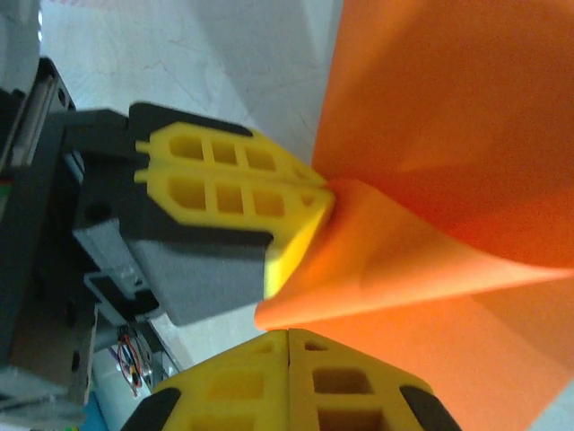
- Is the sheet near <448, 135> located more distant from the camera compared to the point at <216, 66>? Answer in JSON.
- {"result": false}
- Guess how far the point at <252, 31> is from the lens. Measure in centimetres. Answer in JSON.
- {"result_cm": 14.5}
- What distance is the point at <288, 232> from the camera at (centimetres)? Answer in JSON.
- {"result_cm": 10.2}
